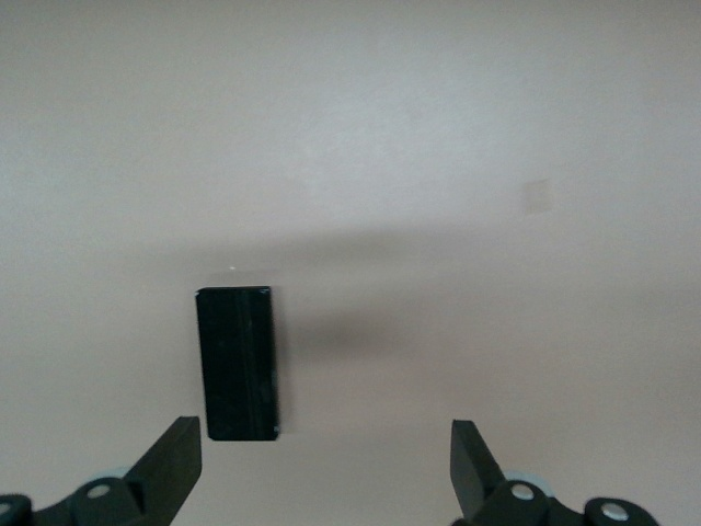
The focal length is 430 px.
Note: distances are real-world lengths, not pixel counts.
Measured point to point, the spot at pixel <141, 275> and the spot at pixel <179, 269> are 0.037 m apart.
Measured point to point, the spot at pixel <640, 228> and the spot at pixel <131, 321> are 0.493 m apart.
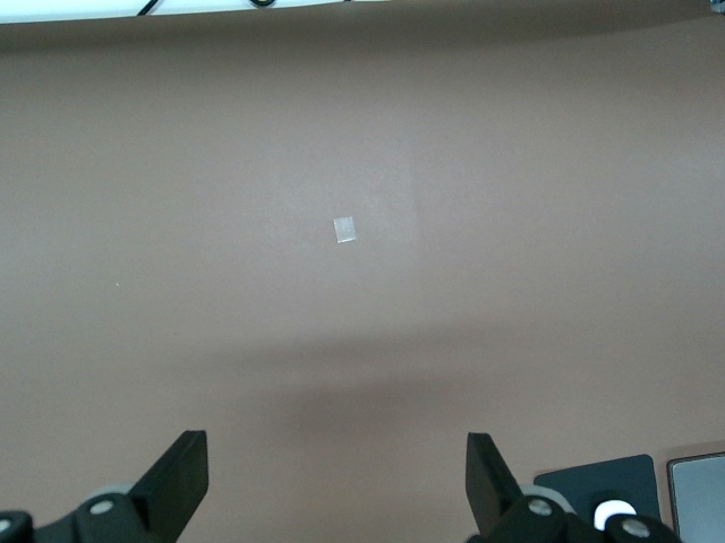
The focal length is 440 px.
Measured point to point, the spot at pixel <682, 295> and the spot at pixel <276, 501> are 0.592 m apart.
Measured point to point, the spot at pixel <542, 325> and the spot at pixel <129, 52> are 0.622 m apart.
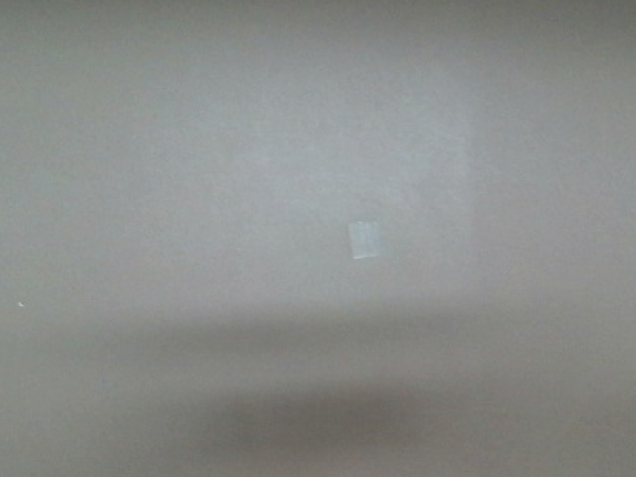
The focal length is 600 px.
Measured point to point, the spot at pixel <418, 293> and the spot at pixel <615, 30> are 0.280 m apart.
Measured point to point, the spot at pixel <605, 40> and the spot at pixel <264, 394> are 0.419 m apart.
